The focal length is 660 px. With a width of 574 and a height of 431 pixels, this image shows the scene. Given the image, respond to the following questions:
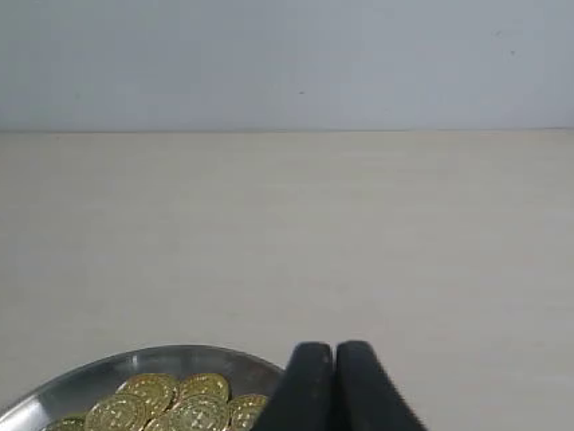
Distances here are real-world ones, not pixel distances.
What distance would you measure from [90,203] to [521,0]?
42.6 cm

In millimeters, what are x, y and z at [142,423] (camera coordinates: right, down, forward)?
(-75, 109, 356)

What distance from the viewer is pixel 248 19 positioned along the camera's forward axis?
63.8 cm

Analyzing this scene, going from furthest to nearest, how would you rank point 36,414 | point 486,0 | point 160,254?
point 486,0, point 160,254, point 36,414

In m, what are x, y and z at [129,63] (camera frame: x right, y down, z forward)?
(-0.159, -0.153, 0.681)

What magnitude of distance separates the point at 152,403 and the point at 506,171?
1.216ft

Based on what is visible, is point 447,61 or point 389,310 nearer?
point 389,310

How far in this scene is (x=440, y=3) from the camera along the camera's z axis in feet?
1.979

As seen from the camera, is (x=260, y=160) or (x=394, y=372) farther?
(x=260, y=160)

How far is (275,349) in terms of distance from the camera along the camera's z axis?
40.9 centimetres

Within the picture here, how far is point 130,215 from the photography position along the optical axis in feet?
1.857

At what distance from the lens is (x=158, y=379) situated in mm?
380

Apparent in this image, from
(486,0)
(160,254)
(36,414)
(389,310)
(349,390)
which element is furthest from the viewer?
(486,0)

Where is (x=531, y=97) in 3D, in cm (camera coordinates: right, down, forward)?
(24.1, -11.6, 64.0)

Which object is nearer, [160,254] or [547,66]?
[160,254]

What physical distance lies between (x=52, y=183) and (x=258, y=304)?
28.1 centimetres

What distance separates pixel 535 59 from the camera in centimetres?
61.9

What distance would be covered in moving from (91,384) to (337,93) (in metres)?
0.392

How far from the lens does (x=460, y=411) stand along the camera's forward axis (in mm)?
355

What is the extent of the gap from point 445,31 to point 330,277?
290mm

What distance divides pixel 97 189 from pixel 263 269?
209 mm

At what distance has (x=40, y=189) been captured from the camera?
620mm

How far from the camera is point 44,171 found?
2.141ft
